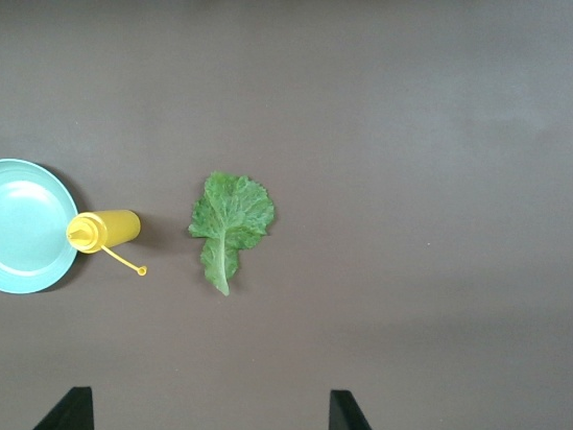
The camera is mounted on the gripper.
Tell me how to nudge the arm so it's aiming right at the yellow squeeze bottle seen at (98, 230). The lateral and vertical move bringing the gripper in line with the yellow squeeze bottle seen at (98, 230) is 15.0cm left and 5.0cm up.
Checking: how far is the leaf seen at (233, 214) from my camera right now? Looking through the camera, the leaf seen at (233, 214) is about 57.6cm away.
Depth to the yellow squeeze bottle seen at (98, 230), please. The camera sees the yellow squeeze bottle seen at (98, 230) at a depth of 46.2cm.
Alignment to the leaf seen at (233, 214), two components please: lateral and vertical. To face the leaf seen at (233, 214) head-on, the hand should translate 0.3cm right and 6.5cm up.
